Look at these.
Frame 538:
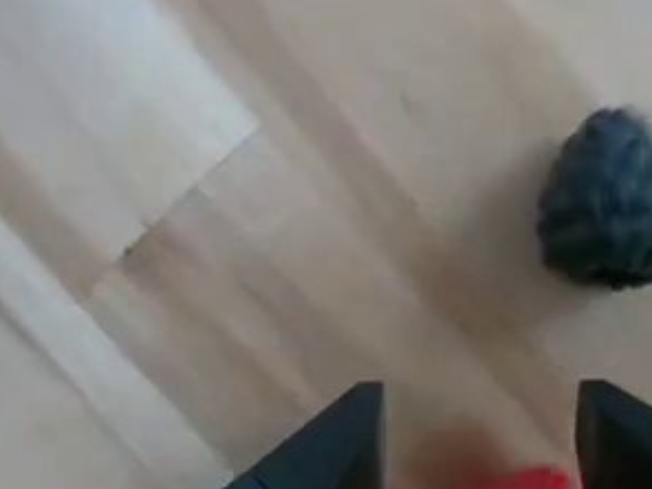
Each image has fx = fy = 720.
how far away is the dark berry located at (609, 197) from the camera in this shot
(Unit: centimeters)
The depth of the dark berry located at (609, 197) is 9.9 cm.
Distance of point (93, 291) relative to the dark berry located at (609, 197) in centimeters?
The distance separating the dark berry located at (609, 197) and point (93, 291) is roughly 8.9 cm.
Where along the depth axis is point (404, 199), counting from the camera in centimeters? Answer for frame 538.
The range from the camera to point (404, 199) is 12.5 cm.
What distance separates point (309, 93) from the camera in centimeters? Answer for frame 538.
Along the camera's viewing axis, point (309, 93) is 12.7 cm out.
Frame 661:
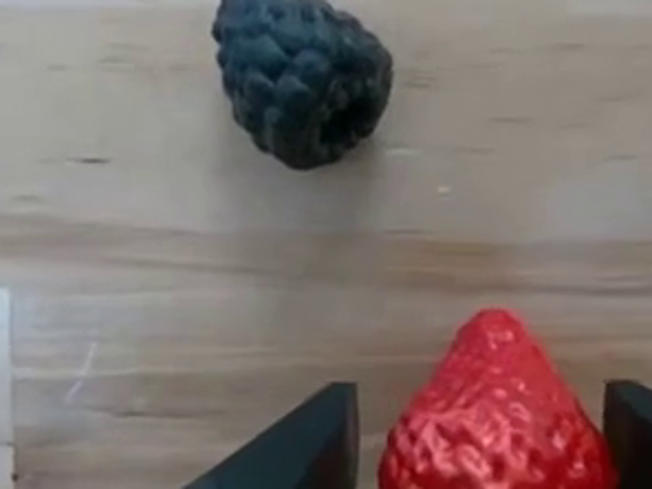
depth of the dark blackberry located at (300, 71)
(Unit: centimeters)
In this image, the depth of the dark blackberry located at (300, 71) is roughly 9.5 cm.
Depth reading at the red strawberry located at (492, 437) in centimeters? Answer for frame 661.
The camera sees the red strawberry located at (492, 437) at a depth of 9.1 cm.
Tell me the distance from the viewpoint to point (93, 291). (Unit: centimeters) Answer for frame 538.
Point (93, 291) has a depth from the camera of 13.3 cm.
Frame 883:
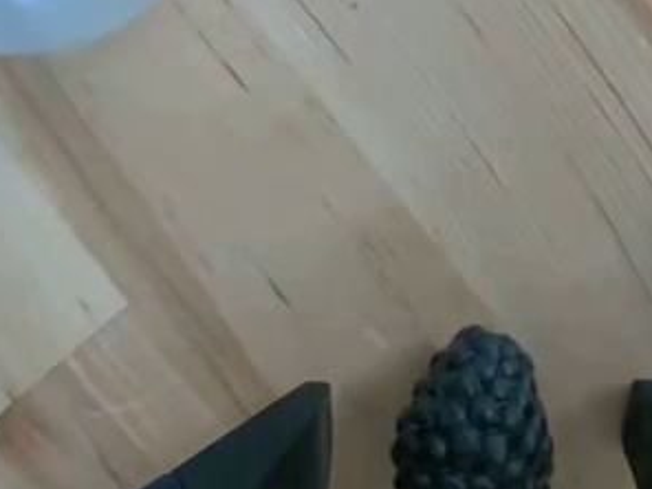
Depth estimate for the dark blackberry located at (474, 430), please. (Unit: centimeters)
The distance from the camera to the dark blackberry located at (474, 430) is 9.1 cm.
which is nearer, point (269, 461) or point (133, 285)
When point (269, 461) and point (133, 285) are compared by distance to the camera, the closer is point (269, 461).
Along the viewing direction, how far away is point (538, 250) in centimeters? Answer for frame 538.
Point (538, 250) lies at roughly 12.2 cm from the camera.
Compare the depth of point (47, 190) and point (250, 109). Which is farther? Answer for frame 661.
Of point (47, 190) and point (250, 109), the camera is farther from point (47, 190).
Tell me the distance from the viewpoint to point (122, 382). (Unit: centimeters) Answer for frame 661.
Looking through the camera, point (122, 382) is about 12.4 cm away.
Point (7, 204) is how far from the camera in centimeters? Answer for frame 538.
The estimated depth of point (7, 204) from the camera is 13.5 cm.
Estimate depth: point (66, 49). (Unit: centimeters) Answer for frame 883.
Along the camera's viewing axis, point (66, 49) is 12.7 cm out.
